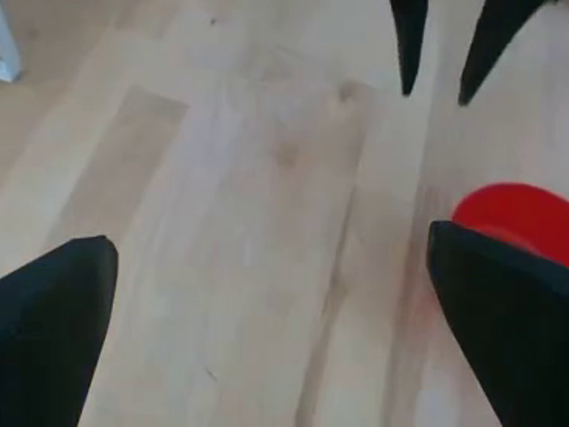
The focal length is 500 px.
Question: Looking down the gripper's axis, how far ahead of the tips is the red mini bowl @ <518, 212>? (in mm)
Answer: 214

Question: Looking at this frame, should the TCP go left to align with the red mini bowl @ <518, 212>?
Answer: no

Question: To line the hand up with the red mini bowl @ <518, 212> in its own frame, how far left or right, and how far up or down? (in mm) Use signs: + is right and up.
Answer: 194, -100

